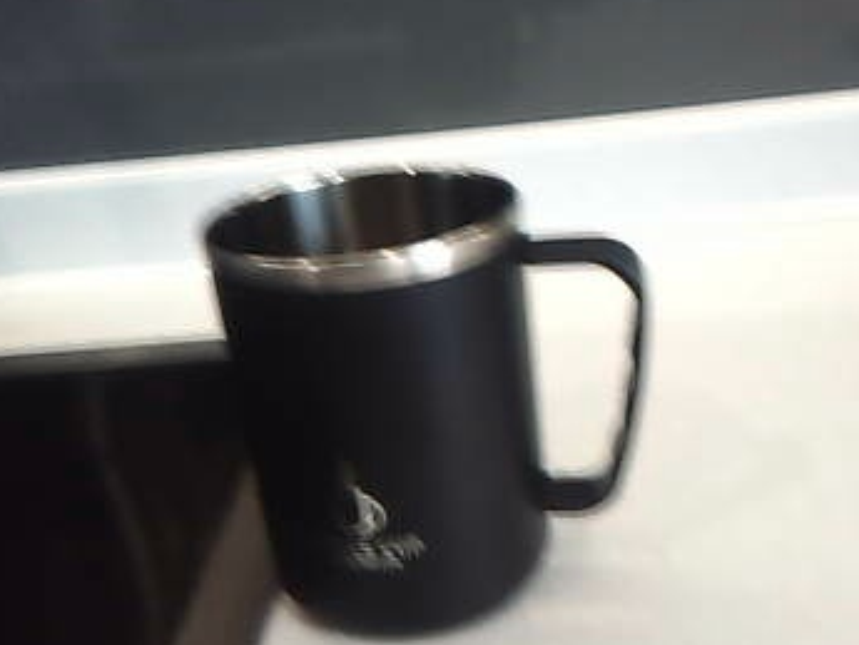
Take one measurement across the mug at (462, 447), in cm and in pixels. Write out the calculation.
Actual size ≈ 12.8 cm
Edges: (406, 171), (496, 610)
Apparent size = √((496 − 406)² + (610 − 171)²) = 448 px
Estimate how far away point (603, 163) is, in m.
0.583
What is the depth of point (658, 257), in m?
0.563
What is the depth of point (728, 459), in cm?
38.0
